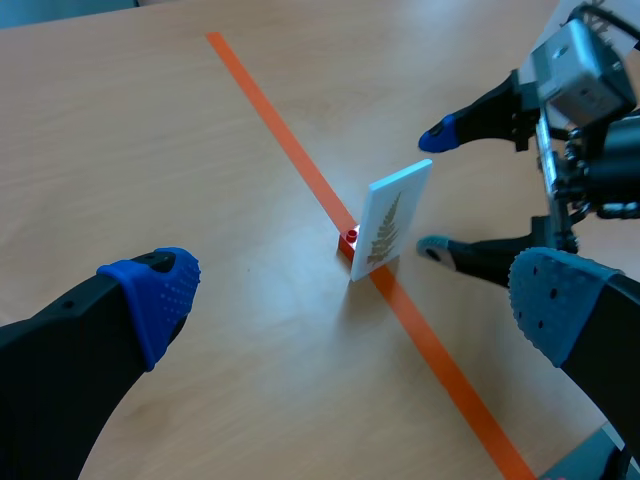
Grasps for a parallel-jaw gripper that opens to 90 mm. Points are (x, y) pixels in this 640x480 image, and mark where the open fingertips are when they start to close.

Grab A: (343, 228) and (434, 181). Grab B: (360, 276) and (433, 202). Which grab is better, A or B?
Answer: A

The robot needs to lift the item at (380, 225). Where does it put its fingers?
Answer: [[346, 233], [433, 178]]

